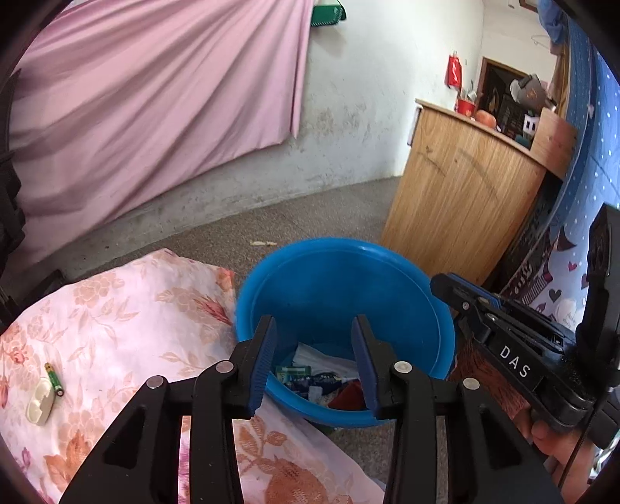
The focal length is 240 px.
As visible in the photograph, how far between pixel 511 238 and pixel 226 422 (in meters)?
0.71

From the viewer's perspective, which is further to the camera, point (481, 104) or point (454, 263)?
point (481, 104)

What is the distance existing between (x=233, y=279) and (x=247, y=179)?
0.91 metres

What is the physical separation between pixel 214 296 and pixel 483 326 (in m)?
0.28

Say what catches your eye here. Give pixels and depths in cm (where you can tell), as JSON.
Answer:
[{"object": "blue plastic basin", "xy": [388, 279], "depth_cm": 35.6}, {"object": "floral cloth", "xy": [128, 310], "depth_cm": 18.5}, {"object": "wooden cabinet", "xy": [461, 194], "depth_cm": 54.8}, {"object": "pale scrap", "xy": [264, 243], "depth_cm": 106.0}, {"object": "green battery", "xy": [54, 378]}]

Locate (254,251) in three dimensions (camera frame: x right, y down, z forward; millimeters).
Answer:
(-248, -47, 1012)

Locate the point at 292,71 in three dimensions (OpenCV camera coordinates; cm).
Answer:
(-8.2, -83.6, 79.5)

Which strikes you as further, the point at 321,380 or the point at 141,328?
the point at 321,380

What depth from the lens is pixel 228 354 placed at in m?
0.20

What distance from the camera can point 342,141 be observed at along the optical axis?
1365 mm

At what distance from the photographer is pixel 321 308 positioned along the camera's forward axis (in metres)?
0.43

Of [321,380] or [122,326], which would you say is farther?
[321,380]

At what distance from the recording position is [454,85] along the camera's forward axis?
5.352 ft

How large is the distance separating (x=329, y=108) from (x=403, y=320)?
4.091ft

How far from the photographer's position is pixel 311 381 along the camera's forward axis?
0.41 meters

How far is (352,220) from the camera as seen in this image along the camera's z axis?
132.7 centimetres

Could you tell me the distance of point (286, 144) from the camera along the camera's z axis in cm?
113.2

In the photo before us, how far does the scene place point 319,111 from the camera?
3.652ft
